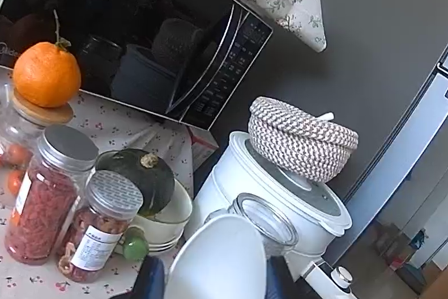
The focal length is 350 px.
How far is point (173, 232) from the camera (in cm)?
44.1
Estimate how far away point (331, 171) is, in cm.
49.8
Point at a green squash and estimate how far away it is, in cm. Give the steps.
Pixel: (153, 177)
Endpoints: (117, 150), (167, 204)
Size in the image = sqrt((167 - 117)^2 + (204 - 150)^2) = 74 px
Physical size ≈ 9.8 cm
Depth = focal length * physical size / size in the image = 350 * 9.8 / 74 = 46.4 cm
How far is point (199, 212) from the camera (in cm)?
53.1
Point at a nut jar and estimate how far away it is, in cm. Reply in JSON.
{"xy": [62, 162], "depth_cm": 28.5}
